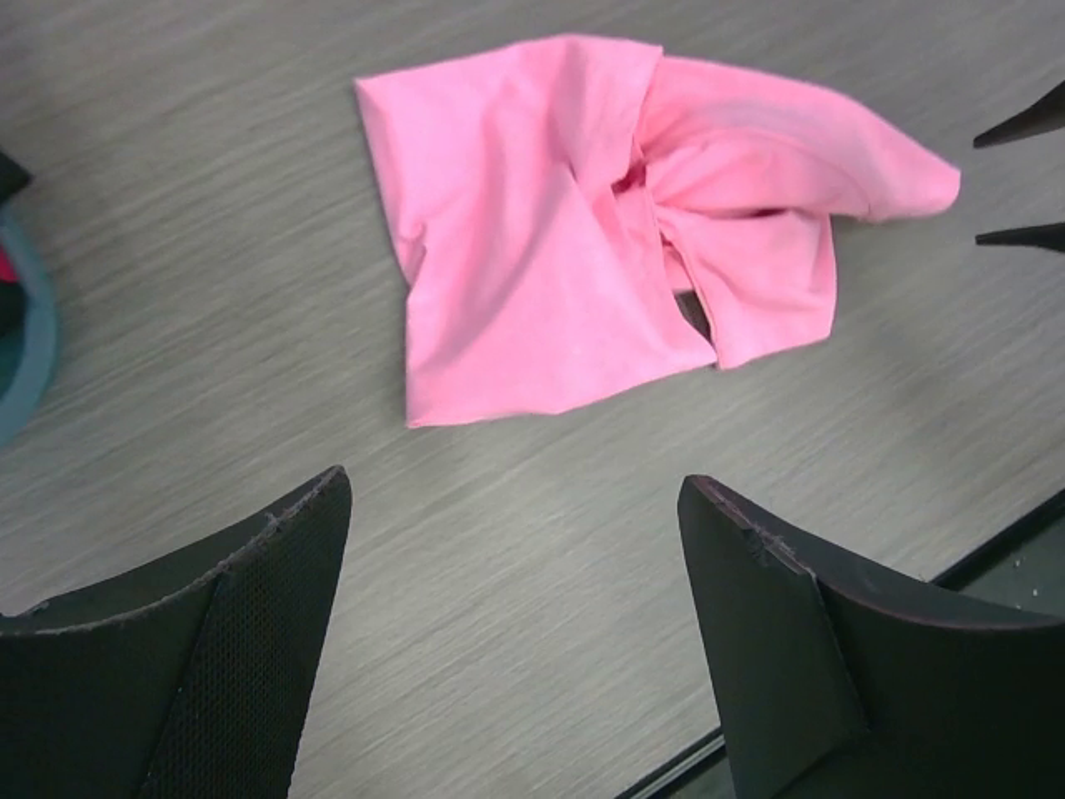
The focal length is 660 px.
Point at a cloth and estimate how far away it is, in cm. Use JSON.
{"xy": [571, 182], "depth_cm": 38.0}
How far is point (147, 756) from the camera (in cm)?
6.8
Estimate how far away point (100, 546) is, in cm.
37.5
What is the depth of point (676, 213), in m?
0.40
